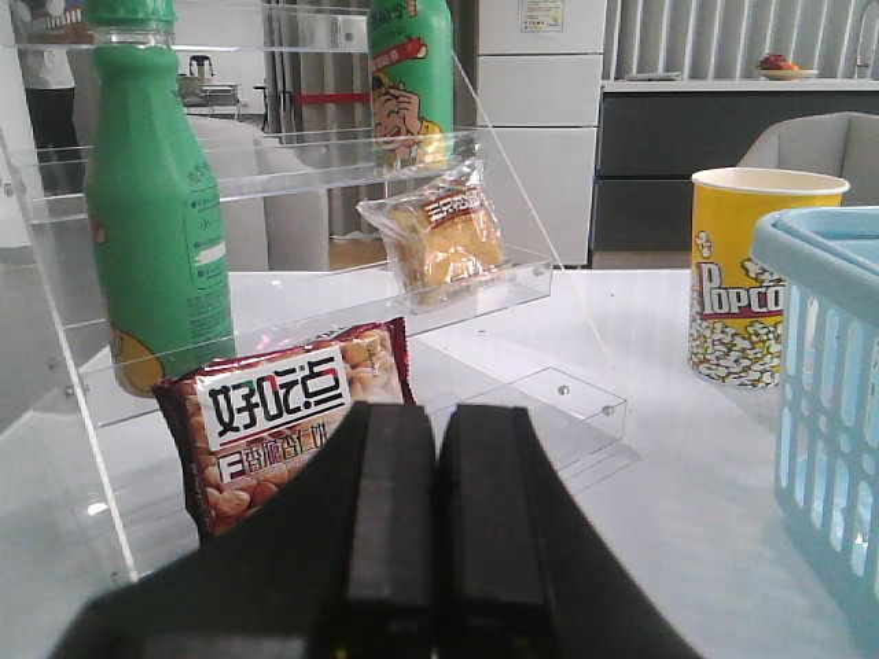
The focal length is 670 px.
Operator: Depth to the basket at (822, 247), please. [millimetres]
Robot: ~326 millimetres
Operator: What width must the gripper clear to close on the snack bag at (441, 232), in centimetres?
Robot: ~8.4 centimetres
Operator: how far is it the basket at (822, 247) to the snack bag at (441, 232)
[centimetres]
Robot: ~24.3 centimetres
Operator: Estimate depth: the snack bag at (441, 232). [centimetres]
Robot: ~48.5 centimetres
